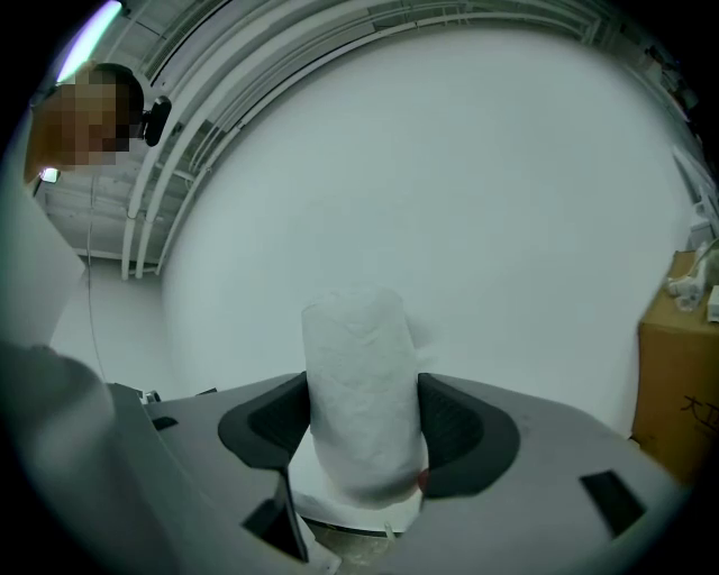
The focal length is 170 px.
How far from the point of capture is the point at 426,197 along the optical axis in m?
0.399

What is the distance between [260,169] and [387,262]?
0.806 meters

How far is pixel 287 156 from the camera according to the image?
0.596 meters

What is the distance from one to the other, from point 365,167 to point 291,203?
29.4cm

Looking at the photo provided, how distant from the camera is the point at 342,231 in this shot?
0.478 m

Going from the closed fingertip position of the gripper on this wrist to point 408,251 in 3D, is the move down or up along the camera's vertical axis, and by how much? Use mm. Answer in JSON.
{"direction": "up", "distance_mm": 148}

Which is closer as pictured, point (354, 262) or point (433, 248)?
point (433, 248)

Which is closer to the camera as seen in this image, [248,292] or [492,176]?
[492,176]

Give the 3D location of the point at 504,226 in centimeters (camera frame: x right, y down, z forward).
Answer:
(35.4, -15.5, 33.1)

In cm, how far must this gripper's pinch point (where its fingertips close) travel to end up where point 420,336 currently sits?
33.2

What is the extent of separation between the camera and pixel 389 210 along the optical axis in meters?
0.432

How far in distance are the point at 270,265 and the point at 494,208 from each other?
72.4 centimetres

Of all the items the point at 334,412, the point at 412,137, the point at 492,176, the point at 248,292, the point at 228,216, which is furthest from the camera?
the point at 228,216

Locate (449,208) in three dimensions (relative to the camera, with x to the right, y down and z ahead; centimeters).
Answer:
(22.4, -20.5, 37.8)

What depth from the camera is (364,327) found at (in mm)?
76

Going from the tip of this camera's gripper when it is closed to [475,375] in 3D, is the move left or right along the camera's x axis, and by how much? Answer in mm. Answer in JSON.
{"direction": "right", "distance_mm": 287}

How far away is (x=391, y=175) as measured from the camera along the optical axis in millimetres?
434

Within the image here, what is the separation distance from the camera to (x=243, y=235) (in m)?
0.658

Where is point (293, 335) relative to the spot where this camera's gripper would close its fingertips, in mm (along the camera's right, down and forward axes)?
(-216, 100, 420)

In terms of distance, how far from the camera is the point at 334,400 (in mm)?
72

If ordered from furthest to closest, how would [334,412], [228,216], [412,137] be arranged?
1. [228,216]
2. [412,137]
3. [334,412]

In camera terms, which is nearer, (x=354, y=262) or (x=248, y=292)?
(x=354, y=262)

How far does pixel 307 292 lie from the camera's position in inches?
20.12

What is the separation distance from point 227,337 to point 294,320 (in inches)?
18.95

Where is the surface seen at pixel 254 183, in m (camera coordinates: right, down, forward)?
(-0.518, -0.510, 0.662)

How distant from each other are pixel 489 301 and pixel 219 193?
56.71 inches

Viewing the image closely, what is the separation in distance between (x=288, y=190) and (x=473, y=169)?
0.630 metres
